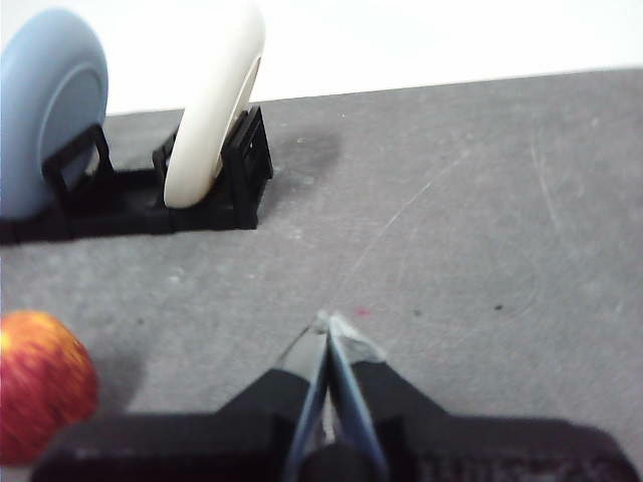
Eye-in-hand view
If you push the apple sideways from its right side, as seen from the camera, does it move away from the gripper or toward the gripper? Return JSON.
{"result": "away from the gripper"}

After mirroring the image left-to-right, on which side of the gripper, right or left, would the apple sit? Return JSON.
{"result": "right"}

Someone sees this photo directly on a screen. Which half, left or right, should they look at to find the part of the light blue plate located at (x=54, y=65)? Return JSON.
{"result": "left"}

